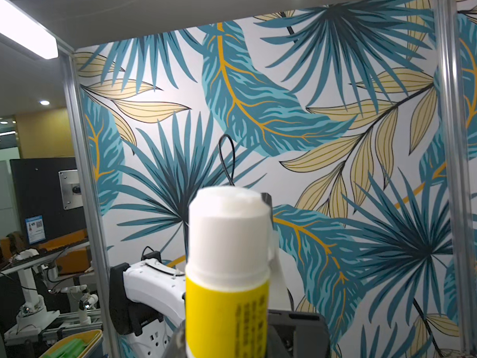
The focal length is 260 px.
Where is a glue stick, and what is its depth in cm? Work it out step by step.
Pixel: (227, 272)
Edge pixels: (185, 306), (267, 308)
Size in pixels = √((267 - 185)² + (308 - 306)²) = 82 px
Physical size ≈ 2.3 cm
Depth = focal length · physical size / size in pixels = 260 · 2.3 / 82 = 7.3 cm
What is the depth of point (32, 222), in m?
0.73
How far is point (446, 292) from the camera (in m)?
0.76
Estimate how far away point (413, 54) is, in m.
0.70
